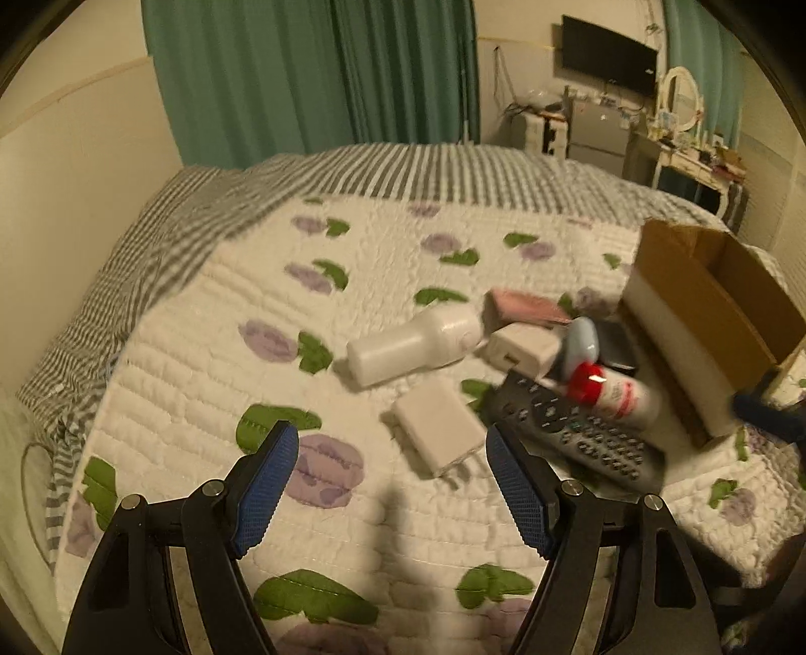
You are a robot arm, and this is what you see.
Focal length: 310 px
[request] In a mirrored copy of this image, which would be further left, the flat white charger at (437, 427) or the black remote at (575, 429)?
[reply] the black remote
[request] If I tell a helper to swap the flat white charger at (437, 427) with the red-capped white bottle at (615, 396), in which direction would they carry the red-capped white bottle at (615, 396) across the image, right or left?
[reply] left
